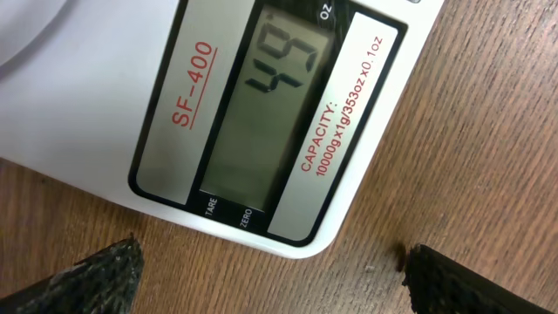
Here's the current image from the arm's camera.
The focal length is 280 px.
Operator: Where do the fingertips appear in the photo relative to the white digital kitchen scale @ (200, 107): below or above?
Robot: The fingertips appear below the white digital kitchen scale @ (200, 107) in the photo.
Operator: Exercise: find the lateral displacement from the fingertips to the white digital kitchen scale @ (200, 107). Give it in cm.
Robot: The horizontal offset in the image from the tool tip to the white digital kitchen scale is 2.0 cm left.
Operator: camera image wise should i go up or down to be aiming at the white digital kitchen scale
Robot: The gripper, to aim squarely at the white digital kitchen scale, must move in the image up.
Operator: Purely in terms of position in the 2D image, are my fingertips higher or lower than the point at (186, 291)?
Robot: In the 2D image, the fingertips appear higher than the point at (186, 291).
